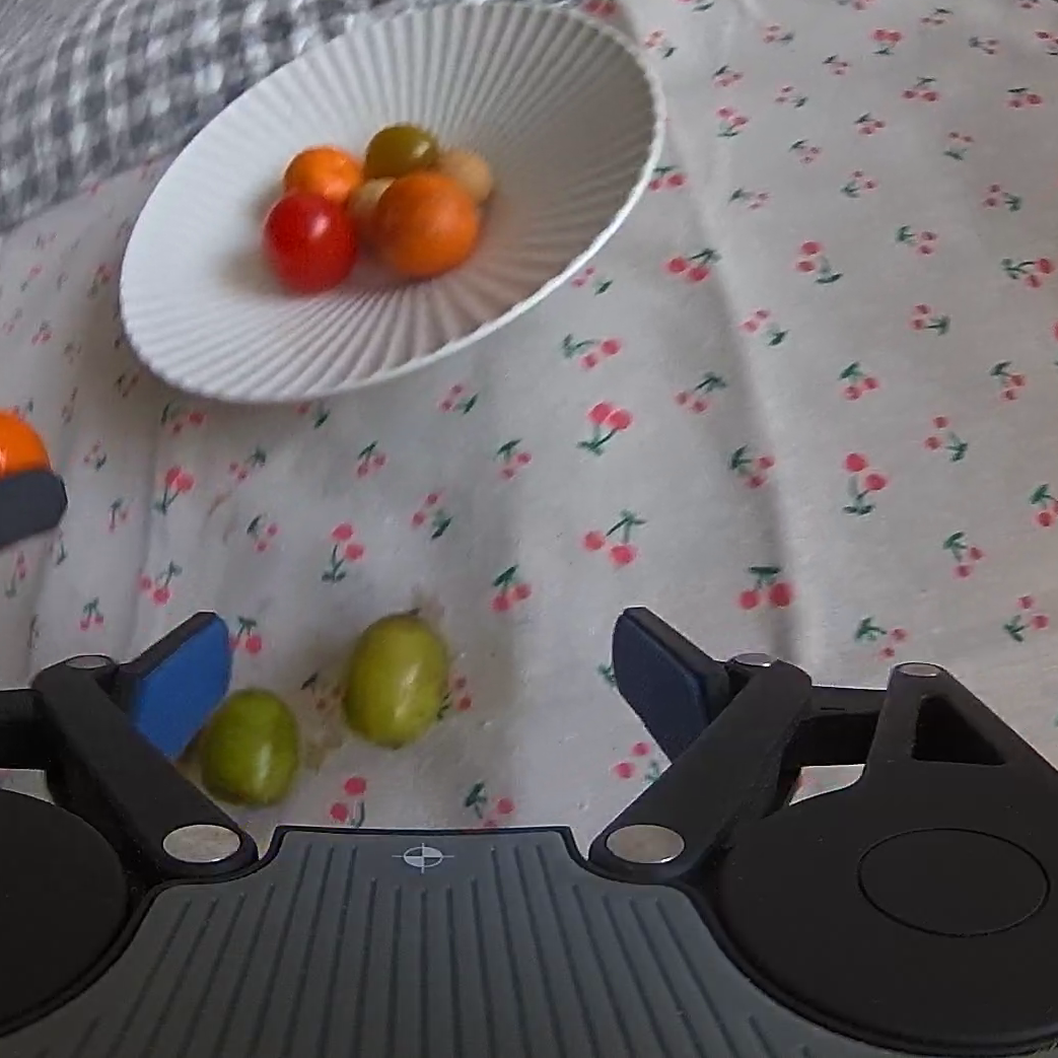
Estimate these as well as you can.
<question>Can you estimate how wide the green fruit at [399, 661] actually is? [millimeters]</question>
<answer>Roughly 27 millimeters</answer>
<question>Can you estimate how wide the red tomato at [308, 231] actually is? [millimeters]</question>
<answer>Roughly 34 millimeters</answer>
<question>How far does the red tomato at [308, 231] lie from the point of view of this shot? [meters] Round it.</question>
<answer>Roughly 0.26 meters</answer>
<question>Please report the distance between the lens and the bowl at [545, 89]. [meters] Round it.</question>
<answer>Roughly 0.27 meters</answer>
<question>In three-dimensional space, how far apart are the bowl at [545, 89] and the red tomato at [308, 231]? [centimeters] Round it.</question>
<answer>Roughly 11 centimeters</answer>
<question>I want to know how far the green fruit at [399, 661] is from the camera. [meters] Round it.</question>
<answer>Roughly 0.19 meters</answer>
